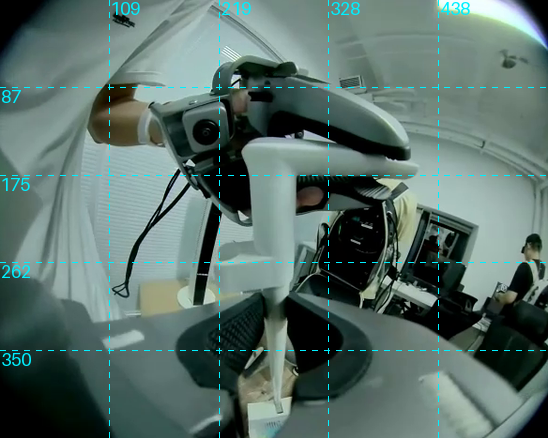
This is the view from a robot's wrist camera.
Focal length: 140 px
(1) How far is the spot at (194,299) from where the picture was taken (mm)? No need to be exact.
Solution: about 746mm
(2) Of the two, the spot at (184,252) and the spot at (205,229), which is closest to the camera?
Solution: the spot at (205,229)
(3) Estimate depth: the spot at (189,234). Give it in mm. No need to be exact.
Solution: about 904mm
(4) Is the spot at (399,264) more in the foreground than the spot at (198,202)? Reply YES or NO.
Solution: NO
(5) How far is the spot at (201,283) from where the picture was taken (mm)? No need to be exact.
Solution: about 756mm
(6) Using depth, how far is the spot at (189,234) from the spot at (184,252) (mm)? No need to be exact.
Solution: about 142mm
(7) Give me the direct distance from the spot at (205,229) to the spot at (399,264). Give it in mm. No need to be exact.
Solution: about 2454mm
